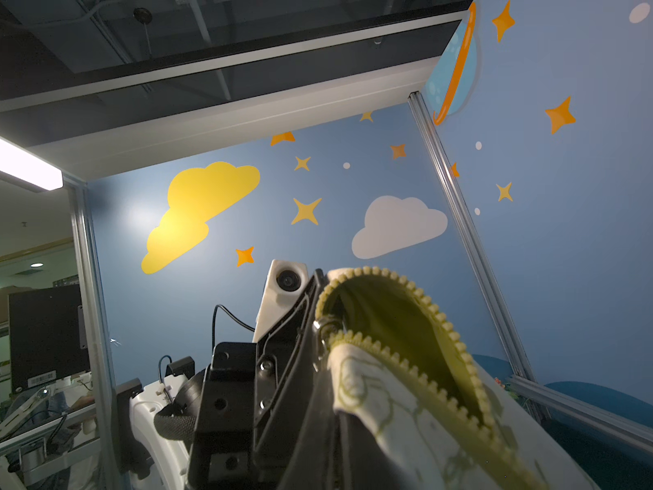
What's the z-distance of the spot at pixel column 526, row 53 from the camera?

0.520 m

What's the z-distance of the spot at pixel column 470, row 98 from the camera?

0.691 m

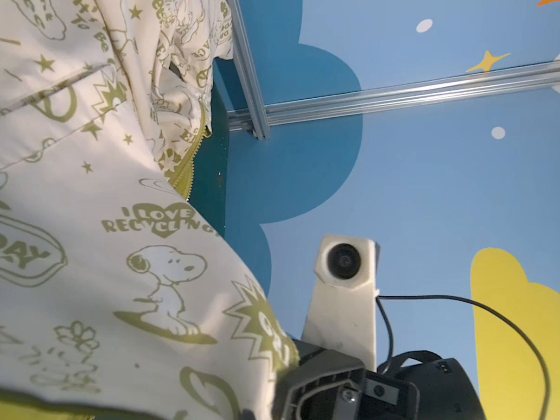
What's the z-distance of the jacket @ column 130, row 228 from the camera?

0.150 m

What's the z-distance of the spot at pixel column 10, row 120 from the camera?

0.149 m

